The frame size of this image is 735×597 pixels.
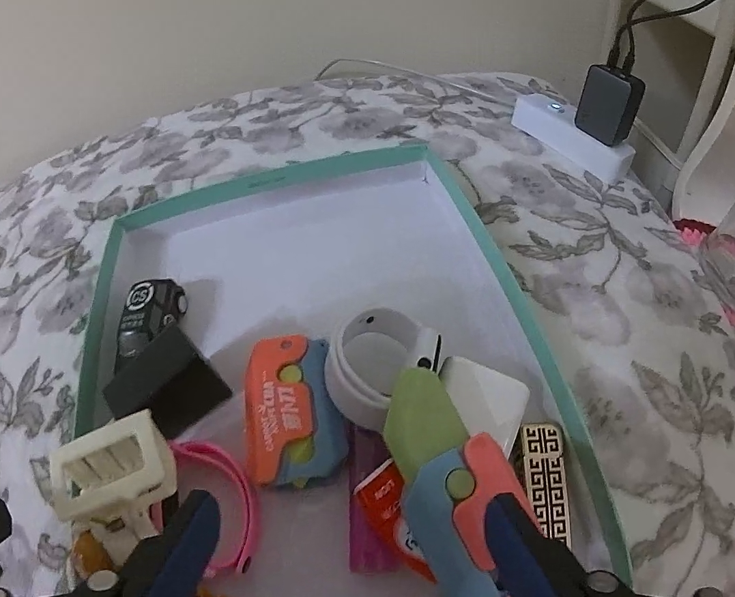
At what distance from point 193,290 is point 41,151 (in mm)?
462

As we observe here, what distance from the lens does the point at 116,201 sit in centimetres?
32.3

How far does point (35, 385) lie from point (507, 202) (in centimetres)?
35.9

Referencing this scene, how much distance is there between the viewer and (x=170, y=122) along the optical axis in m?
0.423

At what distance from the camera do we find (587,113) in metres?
0.304

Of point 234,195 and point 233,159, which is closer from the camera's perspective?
point 234,195

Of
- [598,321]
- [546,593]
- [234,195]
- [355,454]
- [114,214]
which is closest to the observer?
[546,593]

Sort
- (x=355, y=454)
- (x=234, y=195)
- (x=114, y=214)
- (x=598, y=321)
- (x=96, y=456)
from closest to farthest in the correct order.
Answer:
1. (x=96, y=456)
2. (x=355, y=454)
3. (x=598, y=321)
4. (x=234, y=195)
5. (x=114, y=214)

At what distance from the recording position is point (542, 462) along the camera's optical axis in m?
0.161

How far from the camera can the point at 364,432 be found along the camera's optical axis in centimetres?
17.6

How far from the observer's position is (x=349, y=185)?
29.9 cm

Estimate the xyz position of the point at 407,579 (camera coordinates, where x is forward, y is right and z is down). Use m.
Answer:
(0.145, 0.018, 0.115)

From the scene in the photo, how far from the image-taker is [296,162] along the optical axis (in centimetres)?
33.7

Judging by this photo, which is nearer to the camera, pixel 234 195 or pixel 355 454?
pixel 355 454

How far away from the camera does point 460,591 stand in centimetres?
11.2

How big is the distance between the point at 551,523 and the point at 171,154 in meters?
0.427

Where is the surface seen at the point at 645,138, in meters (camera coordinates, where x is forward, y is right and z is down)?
(0.387, 0.318, -0.203)

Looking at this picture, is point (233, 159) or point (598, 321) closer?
point (598, 321)

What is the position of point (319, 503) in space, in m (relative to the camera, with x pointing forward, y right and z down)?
(0.168, -0.021, 0.089)

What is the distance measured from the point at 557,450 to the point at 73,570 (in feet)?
0.824

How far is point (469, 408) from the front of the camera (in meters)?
0.167

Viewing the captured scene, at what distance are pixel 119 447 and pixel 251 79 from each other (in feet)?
1.533

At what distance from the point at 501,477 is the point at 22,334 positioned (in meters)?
0.338
